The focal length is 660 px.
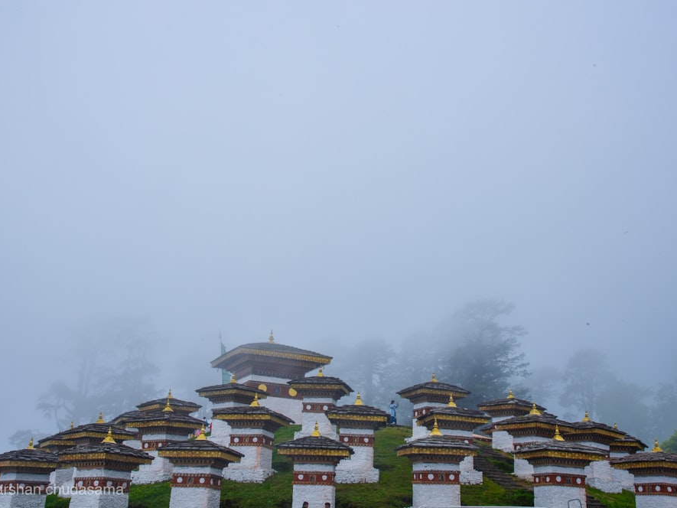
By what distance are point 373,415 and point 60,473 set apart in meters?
16.1

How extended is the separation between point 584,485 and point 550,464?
1743 mm

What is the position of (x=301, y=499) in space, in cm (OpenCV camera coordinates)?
(-141, 947, 2547)

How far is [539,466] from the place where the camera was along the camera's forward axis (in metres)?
26.2

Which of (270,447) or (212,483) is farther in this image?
(270,447)

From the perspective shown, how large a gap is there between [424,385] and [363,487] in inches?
353

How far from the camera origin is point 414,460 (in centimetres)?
2589

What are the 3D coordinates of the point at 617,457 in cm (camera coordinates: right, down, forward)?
(1286, 942, 3043)

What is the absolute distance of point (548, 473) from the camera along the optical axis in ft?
84.5

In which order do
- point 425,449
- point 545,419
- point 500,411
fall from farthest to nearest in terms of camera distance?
point 500,411 → point 545,419 → point 425,449

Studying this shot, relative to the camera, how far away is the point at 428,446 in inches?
999

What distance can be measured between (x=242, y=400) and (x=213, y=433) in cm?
236

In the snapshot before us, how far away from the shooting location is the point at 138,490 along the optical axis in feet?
95.3

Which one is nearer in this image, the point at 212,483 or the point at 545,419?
the point at 212,483

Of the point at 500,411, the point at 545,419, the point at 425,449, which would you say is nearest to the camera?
the point at 425,449

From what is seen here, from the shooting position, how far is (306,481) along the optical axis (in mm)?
25643

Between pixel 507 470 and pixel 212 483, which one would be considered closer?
pixel 212 483

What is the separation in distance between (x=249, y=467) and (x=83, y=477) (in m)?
7.11

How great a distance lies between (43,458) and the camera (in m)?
28.8

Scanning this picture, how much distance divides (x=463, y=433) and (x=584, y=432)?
6108 mm

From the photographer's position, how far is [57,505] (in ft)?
96.6

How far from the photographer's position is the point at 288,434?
36669 mm

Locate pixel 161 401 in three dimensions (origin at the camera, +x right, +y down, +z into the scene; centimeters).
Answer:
(-1011, 843, 3785)
